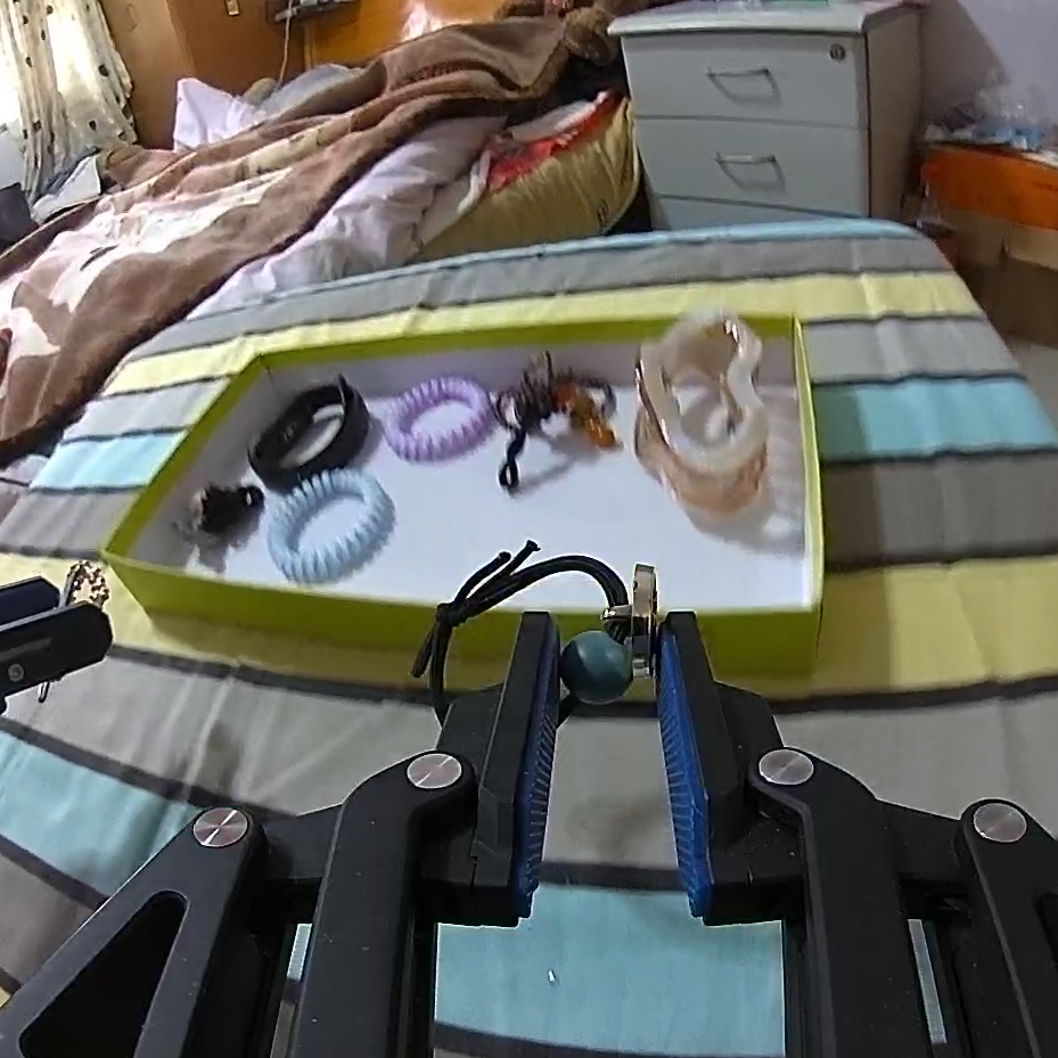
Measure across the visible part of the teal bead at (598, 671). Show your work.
Actual size ≈ 1.3 cm
Endpoints: (571, 640), (621, 696)
Size in the image = √((621 − 571)² + (696 − 640)²) = 75 px
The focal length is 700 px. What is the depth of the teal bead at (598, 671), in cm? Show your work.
Distance = focal length × actual size ÷ size in the image = 700 × 1.3 ÷ 75 = 12.1 cm
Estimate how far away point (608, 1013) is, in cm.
12.9
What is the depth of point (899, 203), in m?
1.043
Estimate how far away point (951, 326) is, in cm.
31.0
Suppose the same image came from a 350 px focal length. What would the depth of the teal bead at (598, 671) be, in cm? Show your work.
Distance = focal length × actual size ÷ size in the image = 350 × 1.3 ÷ 75 = 6.1 cm
